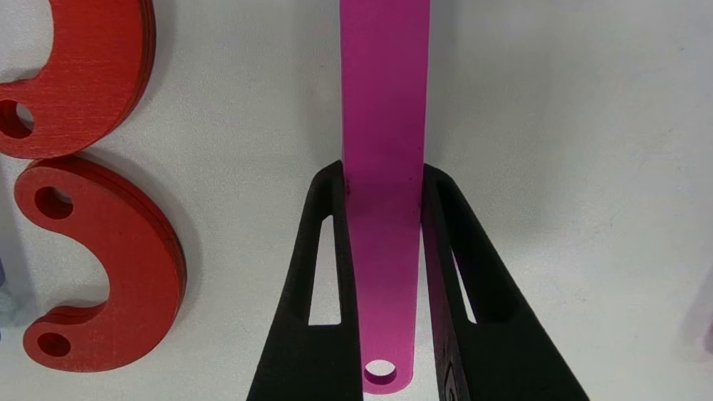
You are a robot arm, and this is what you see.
[request] Which one's further back, the point at x=469, y=389 or the point at x=278, y=199? Return JSON.
[reply] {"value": "point at x=278, y=199"}
[request] Along the viewing direction, how far away is the point at x=209, y=42, in m? A rough figure will do. Return JSON.
[reply] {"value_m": 0.11}
[request] Give the depth of the point at x=530, y=11 relative to the camera. Measure in m. A rough figure will do. Return JSON.
[reply] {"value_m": 0.11}
[request] Tell me how far into the scene the point at x=622, y=291 sits, measured from the camera. Measure in m. A rough figure will do. Return JSON.
[reply] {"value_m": 0.15}
[request] Quick one: depth of the point at x=191, y=246, in m? A rough figure will do. Return JSON.
[reply] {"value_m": 0.14}
[request] What's the distance to the point at x=290, y=188 from the camera position, in m? A rough figure will do. Return JSON.
[reply] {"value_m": 0.13}
